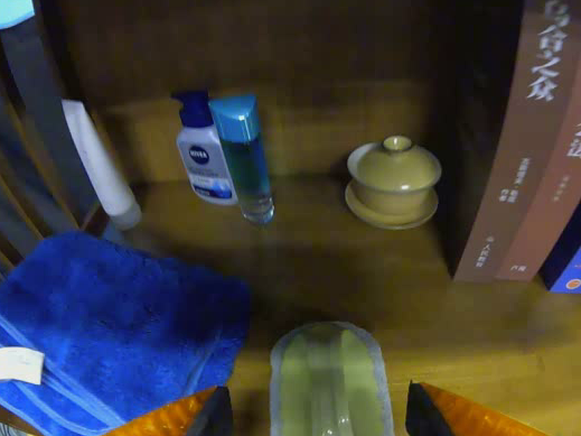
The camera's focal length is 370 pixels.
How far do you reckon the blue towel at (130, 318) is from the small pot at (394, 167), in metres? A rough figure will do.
0.24m or so.
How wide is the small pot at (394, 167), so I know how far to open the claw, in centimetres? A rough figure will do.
roughly 7cm
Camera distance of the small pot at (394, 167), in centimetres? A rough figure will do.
Roughly 29cm from the viewpoint.
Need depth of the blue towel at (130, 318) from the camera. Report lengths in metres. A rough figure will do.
That's 0.21m.
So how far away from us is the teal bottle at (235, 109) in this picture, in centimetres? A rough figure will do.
The camera is 25cm from the teal bottle at (235, 109).
